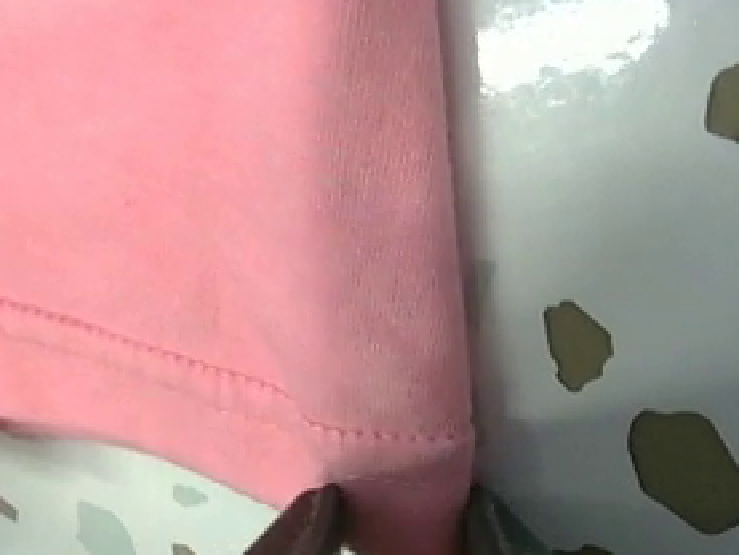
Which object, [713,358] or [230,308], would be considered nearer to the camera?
[713,358]

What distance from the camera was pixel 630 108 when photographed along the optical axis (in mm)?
107

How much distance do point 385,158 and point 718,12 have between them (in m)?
0.037

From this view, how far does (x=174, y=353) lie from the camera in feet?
0.508

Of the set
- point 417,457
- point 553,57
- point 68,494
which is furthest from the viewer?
point 68,494

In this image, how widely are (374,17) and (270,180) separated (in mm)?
24

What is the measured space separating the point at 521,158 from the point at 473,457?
1.70 inches

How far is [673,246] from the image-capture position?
0.365ft

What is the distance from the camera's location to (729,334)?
0.371 ft

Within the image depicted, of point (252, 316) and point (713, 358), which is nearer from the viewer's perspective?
point (713, 358)

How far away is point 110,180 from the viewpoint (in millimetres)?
144

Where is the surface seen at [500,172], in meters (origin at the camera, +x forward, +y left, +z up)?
(0.118, -0.015, 0.012)

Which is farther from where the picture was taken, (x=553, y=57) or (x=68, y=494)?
(x=68, y=494)

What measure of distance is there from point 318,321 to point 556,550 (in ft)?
0.159

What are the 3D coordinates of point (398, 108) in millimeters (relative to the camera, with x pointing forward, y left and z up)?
(113, -3, 18)

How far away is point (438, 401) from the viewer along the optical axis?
131 mm

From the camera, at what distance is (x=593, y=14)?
104 mm

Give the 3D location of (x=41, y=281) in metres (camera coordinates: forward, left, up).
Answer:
(0.162, 0.050, -0.001)

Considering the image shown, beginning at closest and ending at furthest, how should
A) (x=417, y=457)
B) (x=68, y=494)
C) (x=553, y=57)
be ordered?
(x=553, y=57)
(x=417, y=457)
(x=68, y=494)

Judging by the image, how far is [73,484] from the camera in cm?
20.4

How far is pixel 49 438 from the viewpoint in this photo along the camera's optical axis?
199 mm

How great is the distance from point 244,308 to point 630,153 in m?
0.056

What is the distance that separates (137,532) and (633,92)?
137 mm
